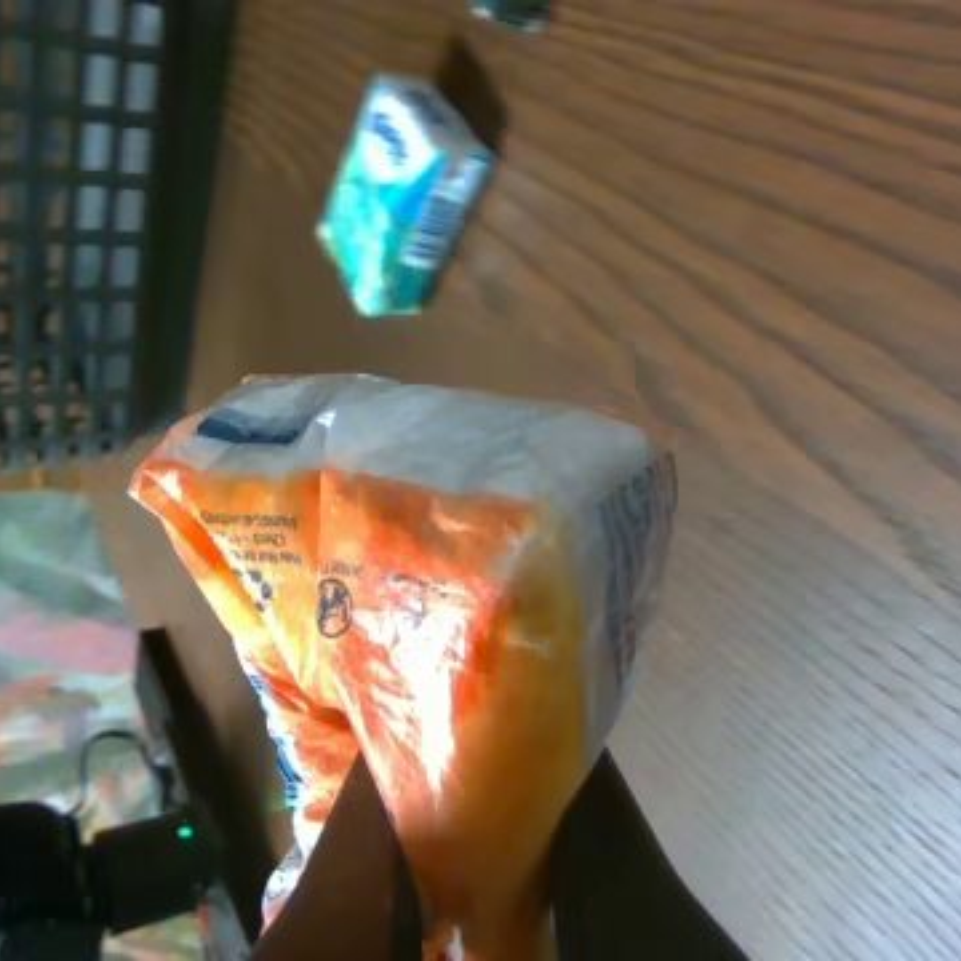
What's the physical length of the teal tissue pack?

0.081 metres.

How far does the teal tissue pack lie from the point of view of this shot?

0.297 metres.

